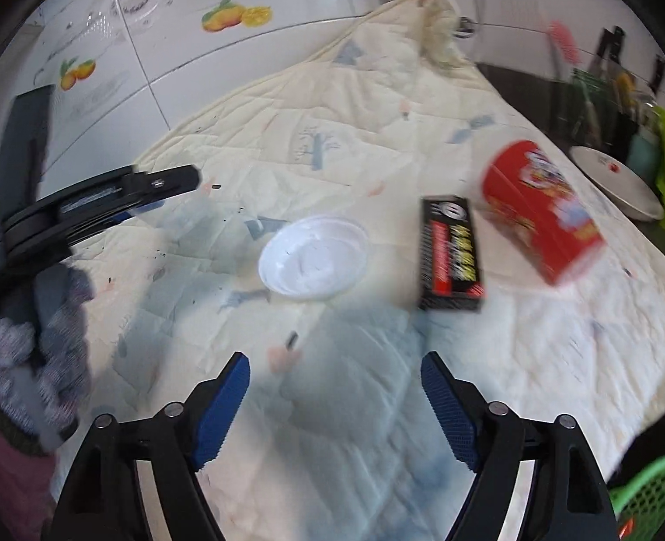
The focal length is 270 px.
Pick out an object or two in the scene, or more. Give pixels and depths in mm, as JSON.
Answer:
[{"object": "white lid", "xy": [313, 257], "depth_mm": 238}]

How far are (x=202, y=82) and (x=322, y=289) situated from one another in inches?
13.47

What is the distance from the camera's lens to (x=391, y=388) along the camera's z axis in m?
0.146

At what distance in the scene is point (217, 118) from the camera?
0.985 feet

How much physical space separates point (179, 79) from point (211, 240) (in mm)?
249

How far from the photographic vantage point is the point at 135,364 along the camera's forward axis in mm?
197

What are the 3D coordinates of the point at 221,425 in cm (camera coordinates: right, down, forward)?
(-3.8, 5.2, 7.5)

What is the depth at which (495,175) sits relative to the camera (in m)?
0.175

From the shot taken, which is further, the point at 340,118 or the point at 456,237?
the point at 340,118

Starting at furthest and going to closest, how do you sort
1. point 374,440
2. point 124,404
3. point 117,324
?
point 117,324 → point 124,404 → point 374,440

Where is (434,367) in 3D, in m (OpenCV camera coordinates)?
(0.041, 0.038, 0.096)

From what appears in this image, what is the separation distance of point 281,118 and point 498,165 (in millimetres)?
270

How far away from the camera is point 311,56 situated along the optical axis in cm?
30.3

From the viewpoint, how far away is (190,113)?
30.2 cm

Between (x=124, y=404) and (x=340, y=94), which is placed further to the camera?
(x=340, y=94)

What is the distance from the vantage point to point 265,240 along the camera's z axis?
0.897 feet

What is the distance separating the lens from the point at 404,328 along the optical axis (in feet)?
0.562

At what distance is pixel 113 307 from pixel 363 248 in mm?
325
